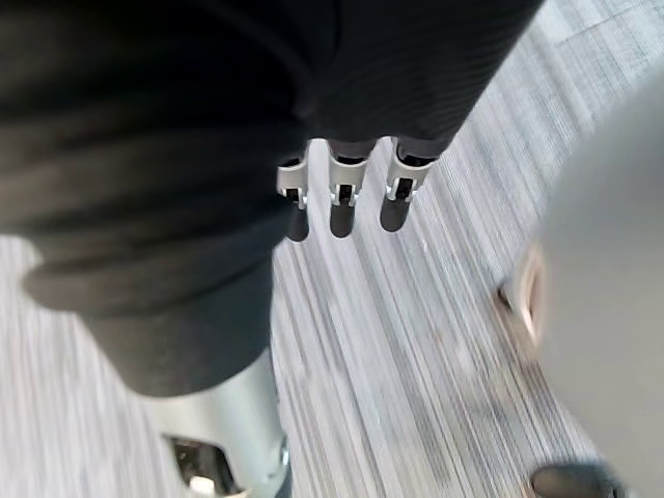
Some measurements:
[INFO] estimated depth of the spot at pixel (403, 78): 7 cm
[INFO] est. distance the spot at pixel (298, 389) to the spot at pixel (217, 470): 64 cm
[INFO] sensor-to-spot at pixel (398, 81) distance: 7 cm
